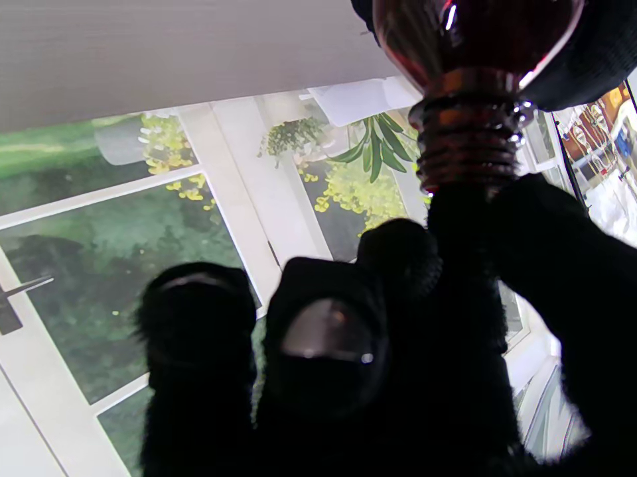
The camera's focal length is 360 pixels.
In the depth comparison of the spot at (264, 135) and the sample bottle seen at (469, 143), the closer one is the sample bottle seen at (469, 143).
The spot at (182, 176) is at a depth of 48 centimeters.
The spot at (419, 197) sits 72 centimeters from the camera.
